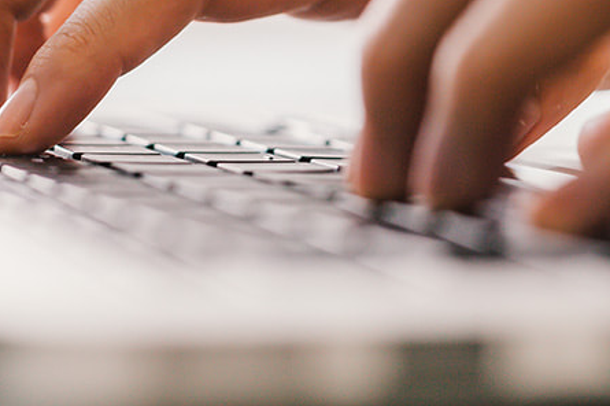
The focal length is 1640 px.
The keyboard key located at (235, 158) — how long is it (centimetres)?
1.8 cm
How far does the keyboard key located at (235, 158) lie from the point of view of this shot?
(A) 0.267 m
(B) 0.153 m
A
